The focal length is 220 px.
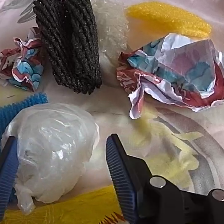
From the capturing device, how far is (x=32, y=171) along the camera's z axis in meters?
0.117

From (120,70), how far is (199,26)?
0.089 meters

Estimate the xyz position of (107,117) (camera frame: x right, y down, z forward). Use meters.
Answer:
(-0.003, 0.005, 0.175)

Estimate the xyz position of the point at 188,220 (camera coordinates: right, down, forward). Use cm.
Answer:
(3.3, 4.3, 7.7)

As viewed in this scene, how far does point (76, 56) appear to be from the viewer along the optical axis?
15.7 centimetres

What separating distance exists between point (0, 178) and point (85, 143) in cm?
6.4

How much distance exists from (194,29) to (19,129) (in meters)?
0.167

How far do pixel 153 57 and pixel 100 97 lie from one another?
5.7cm

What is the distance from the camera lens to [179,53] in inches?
6.71

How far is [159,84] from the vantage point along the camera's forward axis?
14.8 centimetres

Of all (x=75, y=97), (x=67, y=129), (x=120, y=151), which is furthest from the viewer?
(x=75, y=97)

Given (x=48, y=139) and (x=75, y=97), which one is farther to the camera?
(x=75, y=97)

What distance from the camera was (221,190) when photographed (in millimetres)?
80

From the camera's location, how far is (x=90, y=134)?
0.460 ft

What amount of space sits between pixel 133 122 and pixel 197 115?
52 mm

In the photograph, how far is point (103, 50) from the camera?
18.7 cm

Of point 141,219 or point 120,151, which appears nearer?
point 141,219

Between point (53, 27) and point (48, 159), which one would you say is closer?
point (48, 159)

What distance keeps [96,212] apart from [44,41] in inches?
5.44

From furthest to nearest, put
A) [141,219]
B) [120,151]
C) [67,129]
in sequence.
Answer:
[67,129] → [120,151] → [141,219]

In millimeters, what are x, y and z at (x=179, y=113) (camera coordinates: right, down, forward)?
(53, 2, 167)

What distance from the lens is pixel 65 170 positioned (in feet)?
0.416

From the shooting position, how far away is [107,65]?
0.193m
